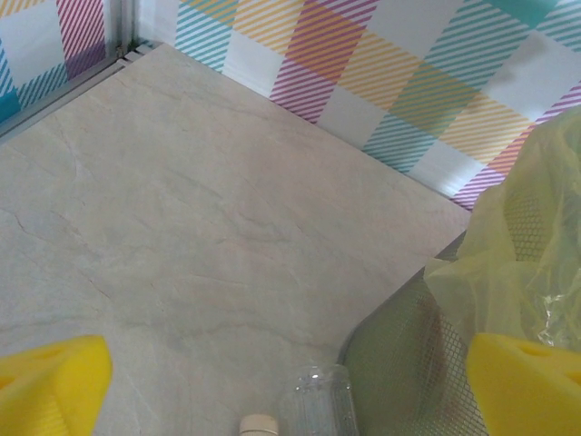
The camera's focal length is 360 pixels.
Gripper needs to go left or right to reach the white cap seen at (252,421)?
left
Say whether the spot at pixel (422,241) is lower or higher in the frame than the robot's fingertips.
Higher
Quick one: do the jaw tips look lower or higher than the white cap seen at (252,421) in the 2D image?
Higher
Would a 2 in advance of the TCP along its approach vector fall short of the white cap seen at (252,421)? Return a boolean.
True
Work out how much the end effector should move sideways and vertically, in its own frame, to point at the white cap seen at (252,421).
1.1 in left / 8.2 in down
